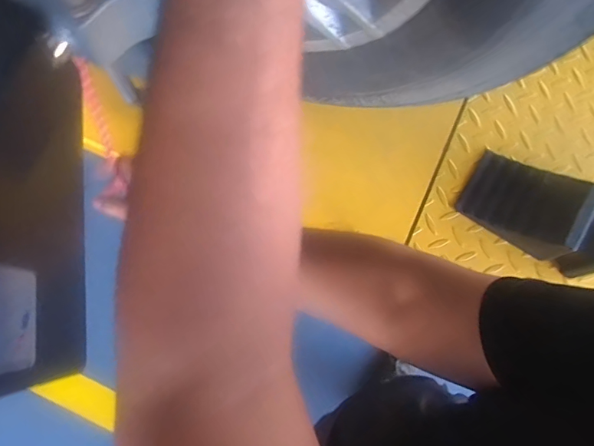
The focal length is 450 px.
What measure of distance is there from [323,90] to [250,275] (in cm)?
37.2

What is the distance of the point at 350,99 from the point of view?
0.513m

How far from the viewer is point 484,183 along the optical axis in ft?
1.930

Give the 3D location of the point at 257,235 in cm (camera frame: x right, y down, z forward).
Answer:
(-1.7, 0.5, 19.7)

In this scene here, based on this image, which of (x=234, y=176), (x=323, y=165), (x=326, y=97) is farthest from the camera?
(x=323, y=165)

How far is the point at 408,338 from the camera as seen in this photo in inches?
14.97

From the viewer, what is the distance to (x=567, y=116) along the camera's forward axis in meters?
0.634

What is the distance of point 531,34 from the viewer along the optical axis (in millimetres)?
325

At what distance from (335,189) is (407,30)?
245 mm

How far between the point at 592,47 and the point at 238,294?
713mm

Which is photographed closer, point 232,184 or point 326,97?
point 232,184

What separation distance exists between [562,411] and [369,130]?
1.311 ft

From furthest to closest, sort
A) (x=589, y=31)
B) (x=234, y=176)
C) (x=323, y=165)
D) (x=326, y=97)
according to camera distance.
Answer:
(x=323, y=165), (x=326, y=97), (x=589, y=31), (x=234, y=176)

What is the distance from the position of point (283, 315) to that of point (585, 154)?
23.02 inches

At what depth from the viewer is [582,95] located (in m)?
0.644

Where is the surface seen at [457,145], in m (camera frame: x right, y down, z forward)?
(0.216, -0.104, 0.613)

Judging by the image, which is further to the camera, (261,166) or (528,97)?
(528,97)

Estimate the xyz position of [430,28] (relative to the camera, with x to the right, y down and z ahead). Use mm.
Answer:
(107, -156, 366)

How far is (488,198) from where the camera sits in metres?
0.576

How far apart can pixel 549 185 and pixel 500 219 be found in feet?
0.228

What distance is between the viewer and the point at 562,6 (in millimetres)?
293

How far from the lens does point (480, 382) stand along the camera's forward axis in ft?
1.091
